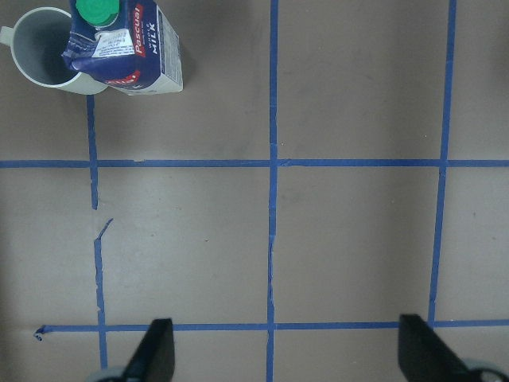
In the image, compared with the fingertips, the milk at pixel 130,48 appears higher.
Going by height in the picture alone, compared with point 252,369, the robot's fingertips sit higher.
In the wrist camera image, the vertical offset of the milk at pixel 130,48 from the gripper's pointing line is 156 millimetres up.
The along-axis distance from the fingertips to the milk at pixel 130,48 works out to 158 millimetres.
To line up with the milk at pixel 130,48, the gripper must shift left.
